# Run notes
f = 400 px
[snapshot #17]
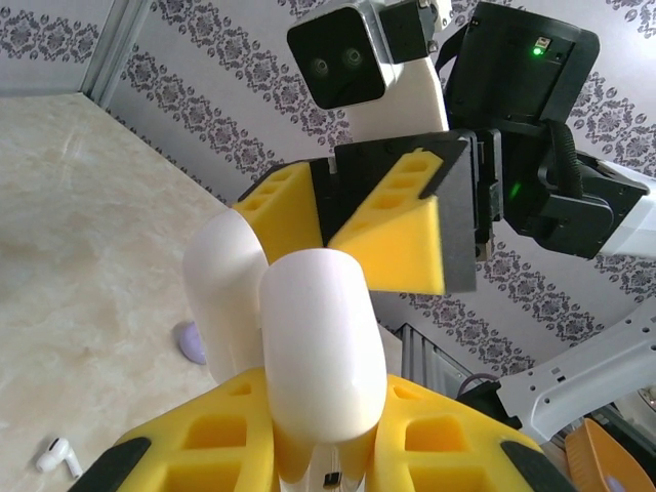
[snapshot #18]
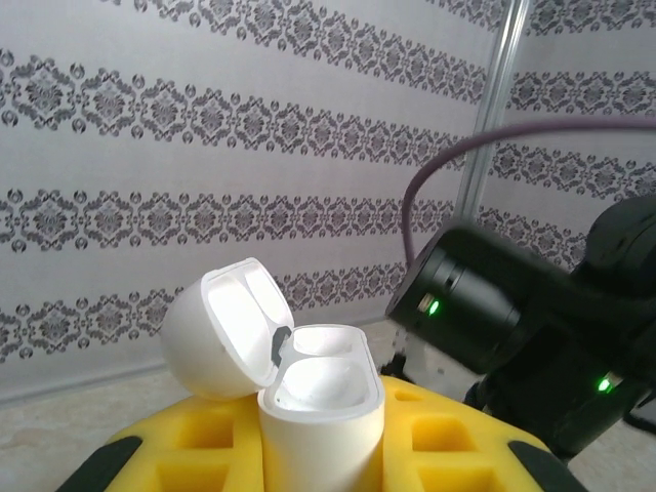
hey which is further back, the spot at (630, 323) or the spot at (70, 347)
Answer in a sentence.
The spot at (70, 347) is farther.
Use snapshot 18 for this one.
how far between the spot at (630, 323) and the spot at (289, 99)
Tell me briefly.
Close to 19.9 inches.
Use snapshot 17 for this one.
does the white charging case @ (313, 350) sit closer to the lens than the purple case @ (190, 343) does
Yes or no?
Yes
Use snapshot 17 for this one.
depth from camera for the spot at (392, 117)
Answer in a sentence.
I'd say 7.8 inches.
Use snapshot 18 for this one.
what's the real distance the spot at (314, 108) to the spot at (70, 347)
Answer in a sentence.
My estimate is 18.2 inches.
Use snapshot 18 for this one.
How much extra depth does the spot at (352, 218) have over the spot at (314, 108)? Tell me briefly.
Looks like 4.5 inches.
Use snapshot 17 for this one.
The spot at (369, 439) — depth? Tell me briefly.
Looks like 2.5 inches.
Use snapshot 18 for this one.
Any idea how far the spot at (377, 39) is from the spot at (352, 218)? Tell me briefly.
Around 11.5 inches, point to point.
